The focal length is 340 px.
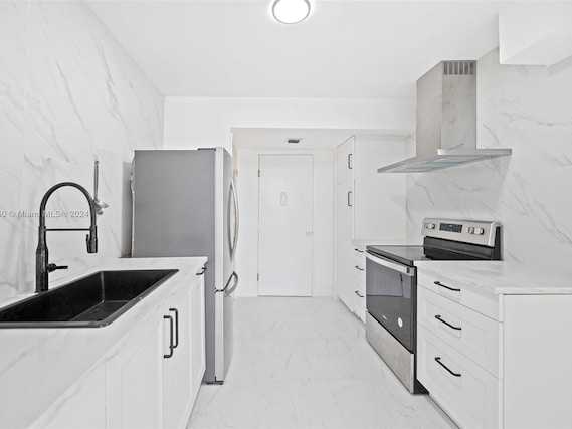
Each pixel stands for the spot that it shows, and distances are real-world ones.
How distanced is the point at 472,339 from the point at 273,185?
3.50 m

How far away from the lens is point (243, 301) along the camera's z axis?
4504 millimetres

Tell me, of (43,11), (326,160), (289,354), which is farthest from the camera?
(326,160)

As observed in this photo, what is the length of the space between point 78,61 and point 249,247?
331 cm

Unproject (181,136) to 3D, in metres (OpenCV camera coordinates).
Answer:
(-1.06, -0.79, 3.38)

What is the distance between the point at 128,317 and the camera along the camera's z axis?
3.37ft

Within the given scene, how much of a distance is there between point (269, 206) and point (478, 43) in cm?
311

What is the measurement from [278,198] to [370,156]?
150cm

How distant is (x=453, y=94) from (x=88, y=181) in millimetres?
2592

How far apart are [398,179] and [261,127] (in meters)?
1.66

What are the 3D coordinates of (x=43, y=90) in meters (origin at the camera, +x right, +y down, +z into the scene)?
(-1.10, -0.56, 1.51)

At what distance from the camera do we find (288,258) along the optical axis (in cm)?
482

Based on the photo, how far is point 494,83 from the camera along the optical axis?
2.36m

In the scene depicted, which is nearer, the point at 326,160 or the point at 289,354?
the point at 289,354

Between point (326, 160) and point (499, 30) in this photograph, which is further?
point (326, 160)

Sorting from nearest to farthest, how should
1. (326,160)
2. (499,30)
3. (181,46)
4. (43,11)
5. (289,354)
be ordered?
(43,11), (499,30), (181,46), (289,354), (326,160)

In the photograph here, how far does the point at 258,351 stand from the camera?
9.58 feet

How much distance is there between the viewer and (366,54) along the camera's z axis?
252 cm

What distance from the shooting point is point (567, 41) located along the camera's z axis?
163 cm

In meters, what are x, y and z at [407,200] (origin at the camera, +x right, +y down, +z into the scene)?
(1.36, -0.16, 3.80)

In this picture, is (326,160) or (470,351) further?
(326,160)

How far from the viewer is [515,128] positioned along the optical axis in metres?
2.17

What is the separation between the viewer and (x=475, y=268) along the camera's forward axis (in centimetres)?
194
